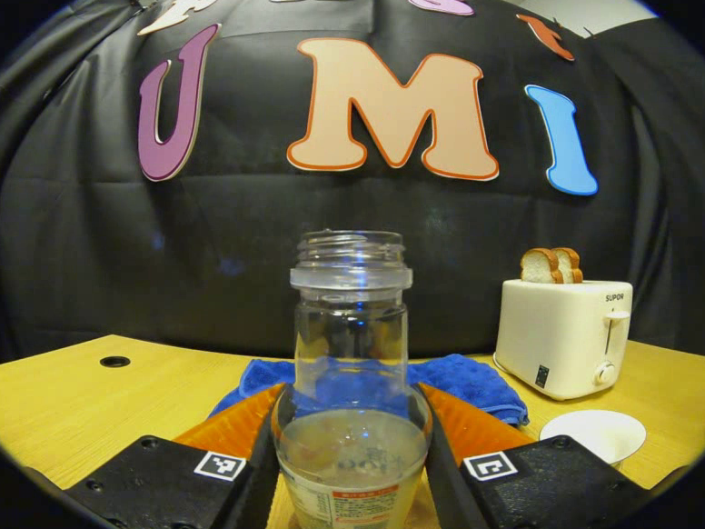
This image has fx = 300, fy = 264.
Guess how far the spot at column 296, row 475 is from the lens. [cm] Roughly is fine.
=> 8 cm.
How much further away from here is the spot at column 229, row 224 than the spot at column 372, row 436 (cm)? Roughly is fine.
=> 35 cm.
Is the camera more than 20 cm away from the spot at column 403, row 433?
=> No.
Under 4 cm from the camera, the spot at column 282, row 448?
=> No.
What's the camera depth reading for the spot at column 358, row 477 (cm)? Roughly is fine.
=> 8 cm.
